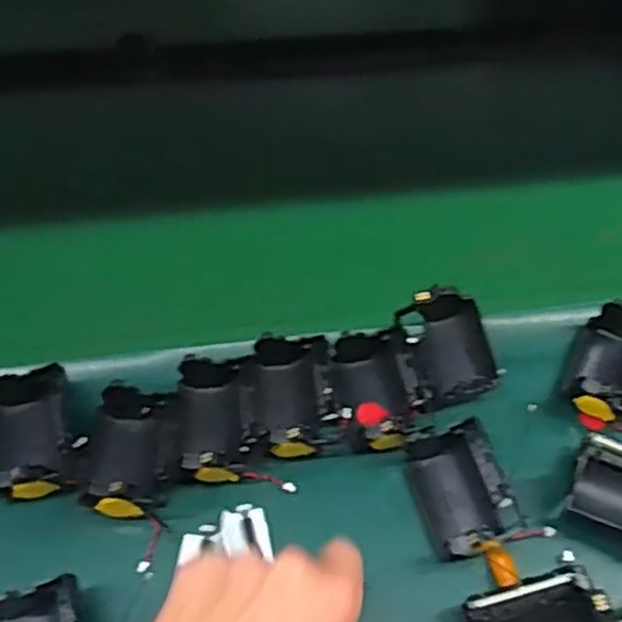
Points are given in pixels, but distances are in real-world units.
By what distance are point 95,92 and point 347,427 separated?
15.70 inches

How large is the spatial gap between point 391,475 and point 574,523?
114 mm

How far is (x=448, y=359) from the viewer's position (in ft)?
1.597

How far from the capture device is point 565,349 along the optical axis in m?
0.488

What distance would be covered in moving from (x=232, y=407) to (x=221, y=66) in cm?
37.4

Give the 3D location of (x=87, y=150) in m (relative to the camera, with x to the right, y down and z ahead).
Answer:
(-0.190, -0.138, 0.667)

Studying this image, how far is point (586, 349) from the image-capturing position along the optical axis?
487 millimetres

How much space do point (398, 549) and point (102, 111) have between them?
18.01 inches

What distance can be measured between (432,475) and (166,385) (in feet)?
0.566

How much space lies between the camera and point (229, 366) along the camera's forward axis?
46.7 cm

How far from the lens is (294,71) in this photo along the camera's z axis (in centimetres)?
70.2

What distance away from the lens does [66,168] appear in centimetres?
66.3

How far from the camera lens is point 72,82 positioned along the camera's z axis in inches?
26.54

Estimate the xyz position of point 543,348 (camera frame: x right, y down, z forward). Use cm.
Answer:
(15.6, 2.5, 48.8)

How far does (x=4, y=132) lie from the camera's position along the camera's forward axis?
2.168 feet

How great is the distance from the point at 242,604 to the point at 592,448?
0.799 feet

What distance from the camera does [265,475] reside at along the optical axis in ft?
1.467

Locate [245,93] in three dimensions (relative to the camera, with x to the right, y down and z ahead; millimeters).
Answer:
(-57, -199, 696)
